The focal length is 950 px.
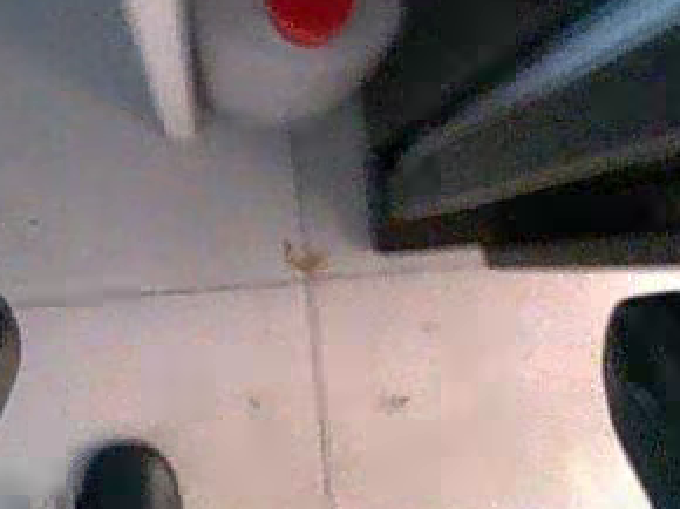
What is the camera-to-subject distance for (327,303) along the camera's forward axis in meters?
0.676

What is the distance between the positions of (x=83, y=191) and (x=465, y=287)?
0.278 m

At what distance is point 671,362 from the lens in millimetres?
95

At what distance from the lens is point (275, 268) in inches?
26.37

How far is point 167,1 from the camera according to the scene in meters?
0.354

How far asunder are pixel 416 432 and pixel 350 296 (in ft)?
0.346

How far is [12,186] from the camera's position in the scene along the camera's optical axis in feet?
2.108

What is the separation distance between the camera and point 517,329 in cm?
69.0

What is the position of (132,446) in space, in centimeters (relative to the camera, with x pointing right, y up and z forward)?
(-14.2, -13.1, 63.8)

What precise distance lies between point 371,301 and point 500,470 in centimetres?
14.7

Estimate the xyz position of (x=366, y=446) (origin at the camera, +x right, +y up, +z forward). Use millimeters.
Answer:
(17, -134, 675)

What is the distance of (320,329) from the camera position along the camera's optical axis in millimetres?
676

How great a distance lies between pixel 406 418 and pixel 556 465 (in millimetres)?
109

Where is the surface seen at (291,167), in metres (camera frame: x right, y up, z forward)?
(-0.035, 0.061, 0.671)

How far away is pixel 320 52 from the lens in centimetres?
49.1

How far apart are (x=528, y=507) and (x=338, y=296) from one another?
0.197 m

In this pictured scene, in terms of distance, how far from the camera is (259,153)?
2.192ft

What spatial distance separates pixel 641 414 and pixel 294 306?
1.885ft
